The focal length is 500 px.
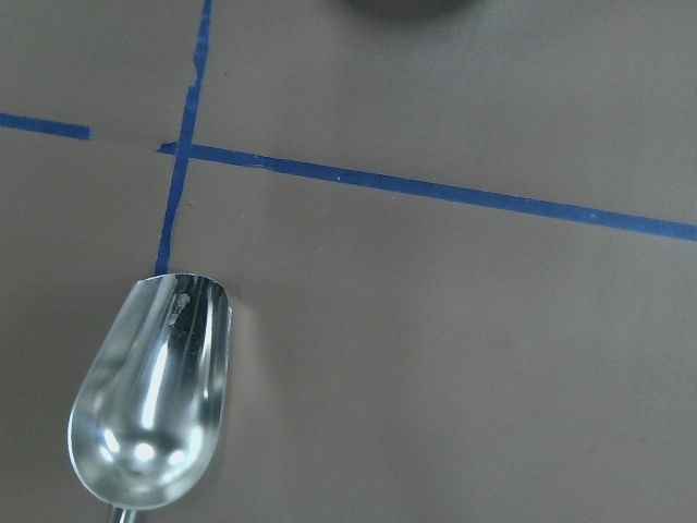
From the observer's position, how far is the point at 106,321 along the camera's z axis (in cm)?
36.7

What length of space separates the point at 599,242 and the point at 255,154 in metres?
0.24

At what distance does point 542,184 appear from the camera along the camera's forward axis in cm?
33.7

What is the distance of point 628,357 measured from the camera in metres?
0.33

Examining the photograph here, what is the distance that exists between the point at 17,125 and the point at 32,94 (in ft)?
0.09

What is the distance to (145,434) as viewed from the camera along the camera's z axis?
12.87 inches

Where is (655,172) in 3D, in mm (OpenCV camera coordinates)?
(201, -57, 330)

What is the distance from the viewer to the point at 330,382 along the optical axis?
0.35 meters

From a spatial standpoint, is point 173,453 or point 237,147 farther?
point 237,147

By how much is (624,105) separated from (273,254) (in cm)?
25.6

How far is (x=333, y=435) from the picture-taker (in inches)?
13.73

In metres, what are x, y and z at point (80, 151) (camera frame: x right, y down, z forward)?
(-0.199, -0.080, 0.371)

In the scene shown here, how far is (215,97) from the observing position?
1.185 ft

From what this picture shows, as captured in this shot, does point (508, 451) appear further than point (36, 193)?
No

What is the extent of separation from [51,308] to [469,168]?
1.047 feet

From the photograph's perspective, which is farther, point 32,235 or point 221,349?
point 32,235

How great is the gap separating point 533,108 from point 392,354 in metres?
0.19

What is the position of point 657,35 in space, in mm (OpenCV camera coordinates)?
(203, -148, 331)

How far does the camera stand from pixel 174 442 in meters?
0.33

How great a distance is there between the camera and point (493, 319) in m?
0.34

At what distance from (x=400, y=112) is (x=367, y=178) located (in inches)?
1.97
